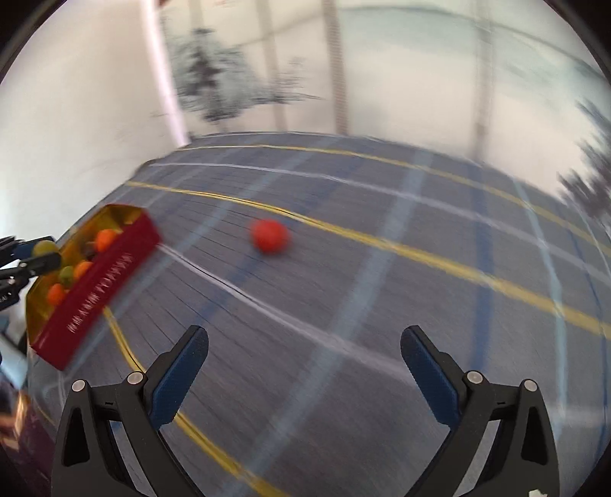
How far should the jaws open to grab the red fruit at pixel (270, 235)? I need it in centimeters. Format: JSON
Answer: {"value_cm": 4}
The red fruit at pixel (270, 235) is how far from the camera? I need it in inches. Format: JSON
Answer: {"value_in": 8}
